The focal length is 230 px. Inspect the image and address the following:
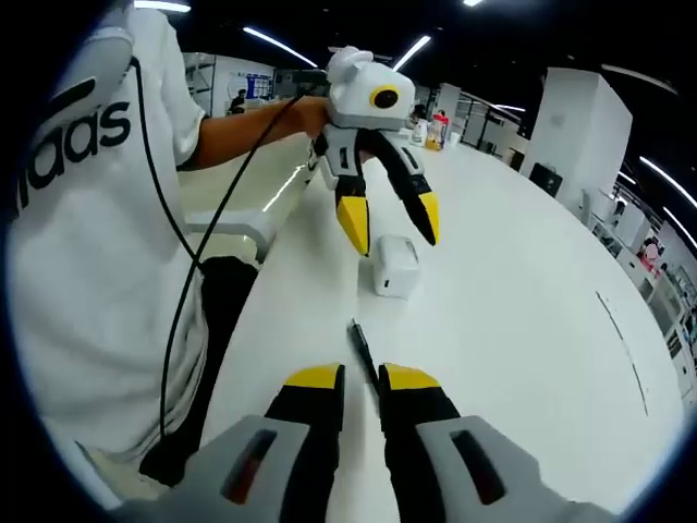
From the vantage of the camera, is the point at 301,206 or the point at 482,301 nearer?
the point at 482,301

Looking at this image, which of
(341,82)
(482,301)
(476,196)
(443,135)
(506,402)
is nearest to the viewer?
(506,402)

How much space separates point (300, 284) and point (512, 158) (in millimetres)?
4145

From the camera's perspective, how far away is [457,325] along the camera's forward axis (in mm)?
188

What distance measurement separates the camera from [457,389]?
0.141 metres

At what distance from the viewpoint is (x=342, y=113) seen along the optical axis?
7.07 inches

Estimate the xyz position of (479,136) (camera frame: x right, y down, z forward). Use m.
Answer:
(3.479, -3.791, 5.296)

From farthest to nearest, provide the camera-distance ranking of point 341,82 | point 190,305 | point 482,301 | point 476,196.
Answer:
1. point 476,196
2. point 190,305
3. point 482,301
4. point 341,82

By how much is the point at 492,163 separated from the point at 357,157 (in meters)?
1.343

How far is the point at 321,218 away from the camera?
286 millimetres

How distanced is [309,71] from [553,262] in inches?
237.90

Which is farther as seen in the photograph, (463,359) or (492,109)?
(492,109)

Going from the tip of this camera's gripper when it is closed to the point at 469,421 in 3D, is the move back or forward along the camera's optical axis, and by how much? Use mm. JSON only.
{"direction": "back", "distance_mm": 70}

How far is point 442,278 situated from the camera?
23.4 cm

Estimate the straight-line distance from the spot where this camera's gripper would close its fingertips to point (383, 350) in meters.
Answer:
0.034

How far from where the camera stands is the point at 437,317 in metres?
0.192

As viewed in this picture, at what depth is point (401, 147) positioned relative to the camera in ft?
0.703

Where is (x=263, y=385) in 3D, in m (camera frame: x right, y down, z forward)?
(-0.063, 0.076, 0.124)

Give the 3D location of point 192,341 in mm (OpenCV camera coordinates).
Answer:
(-218, 97, 227)

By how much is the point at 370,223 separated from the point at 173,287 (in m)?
0.270

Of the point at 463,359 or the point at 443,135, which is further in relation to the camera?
the point at 443,135

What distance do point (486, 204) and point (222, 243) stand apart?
5.251ft

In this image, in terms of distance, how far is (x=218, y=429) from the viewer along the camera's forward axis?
92 mm

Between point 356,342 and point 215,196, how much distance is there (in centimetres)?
230.4

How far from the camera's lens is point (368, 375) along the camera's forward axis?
0.143m

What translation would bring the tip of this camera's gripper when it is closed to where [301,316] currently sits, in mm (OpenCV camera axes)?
(-57, -17, 44)

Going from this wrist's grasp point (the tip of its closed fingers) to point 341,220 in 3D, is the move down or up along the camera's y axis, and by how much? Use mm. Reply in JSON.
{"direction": "up", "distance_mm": 93}
